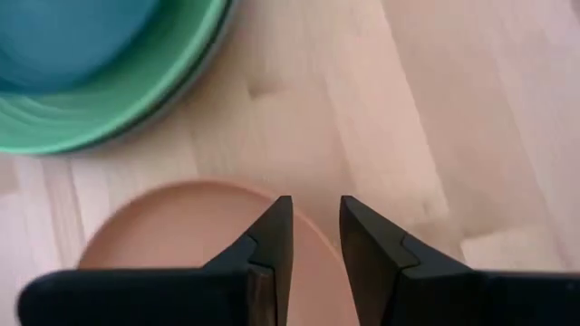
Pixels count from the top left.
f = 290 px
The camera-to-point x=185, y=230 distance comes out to 20 centimetres.
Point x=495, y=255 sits 16 centimetres from the camera.
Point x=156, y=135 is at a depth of 20 centimetres.
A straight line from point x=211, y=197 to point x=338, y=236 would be 8 centimetres long.
